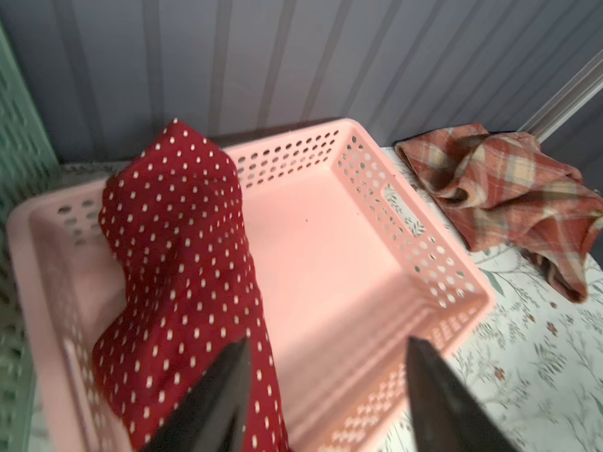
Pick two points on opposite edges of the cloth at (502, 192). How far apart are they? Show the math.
Physical size ~ 34.3 cm
Opposite edges: (402, 141), (594, 239)
Apparent size = sqrt((594 - 402)**2 + (239 - 141)**2) = 216 px
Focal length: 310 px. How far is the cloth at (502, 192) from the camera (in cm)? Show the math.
Distance = focal length * physical size / apparent size = 310 * 34.3 / 216 = 49.2 cm
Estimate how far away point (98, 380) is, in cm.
20.7
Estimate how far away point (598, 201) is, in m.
0.448
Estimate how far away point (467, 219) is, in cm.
45.4
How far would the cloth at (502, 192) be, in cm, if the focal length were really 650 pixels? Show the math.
Distance = focal length * physical size / apparent size = 650 * 34.3 / 216 = 103.2 cm
